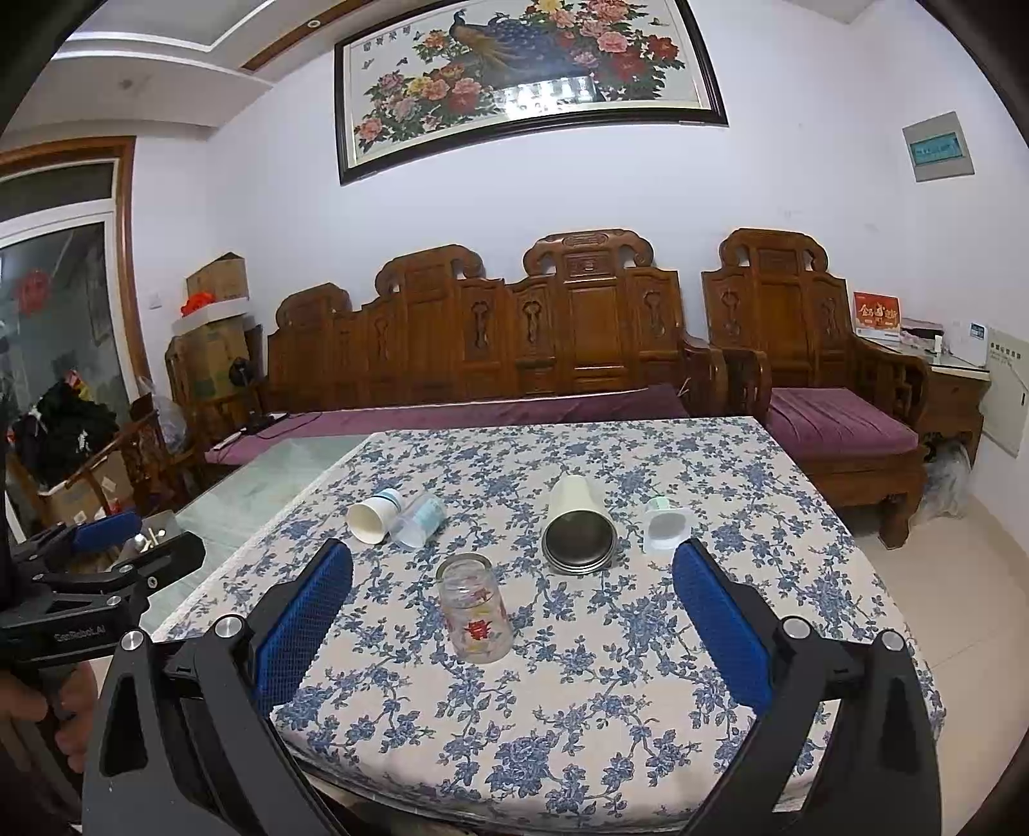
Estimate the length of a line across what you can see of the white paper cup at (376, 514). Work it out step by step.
Actual size ~ 6.1 cm
Opposite edges: (357, 503), (392, 524)
Size in pixels = sqrt((392 - 357)**2 + (524 - 503)**2) = 41 px
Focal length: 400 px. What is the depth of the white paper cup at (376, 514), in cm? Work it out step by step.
Distance from the camera = focal length * actual size / size in pixels = 400 * 6.1 / 41 = 59.5 cm
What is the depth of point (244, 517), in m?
0.690
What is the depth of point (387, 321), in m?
1.727
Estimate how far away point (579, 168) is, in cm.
135.8
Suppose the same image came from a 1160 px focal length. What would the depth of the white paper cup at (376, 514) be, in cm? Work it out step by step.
Distance from the camera = focal length * actual size / size in pixels = 1160 * 6.1 / 41 = 172.6 cm
